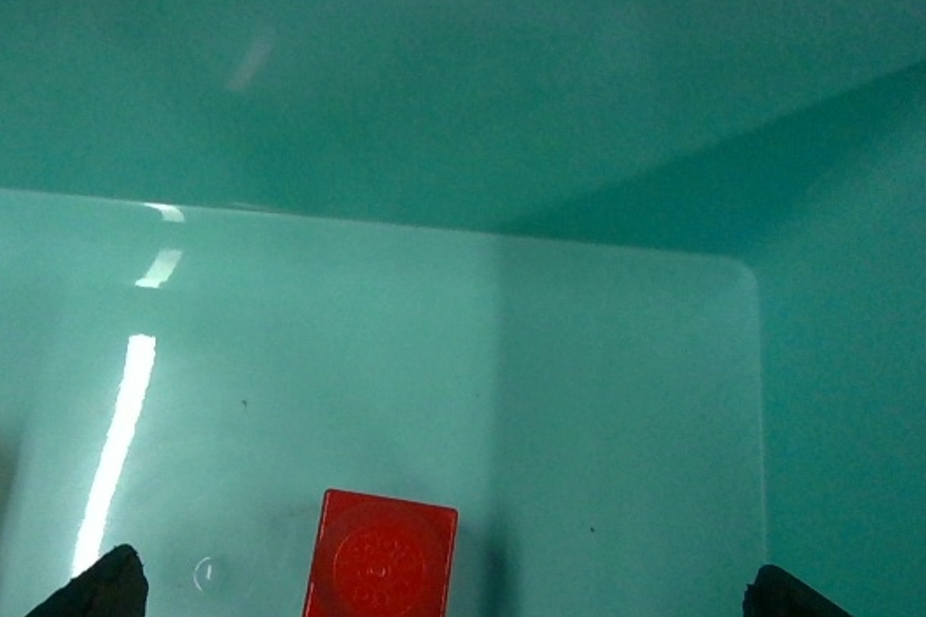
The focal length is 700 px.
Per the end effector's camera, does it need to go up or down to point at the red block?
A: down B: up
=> A
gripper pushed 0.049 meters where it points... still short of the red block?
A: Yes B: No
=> B
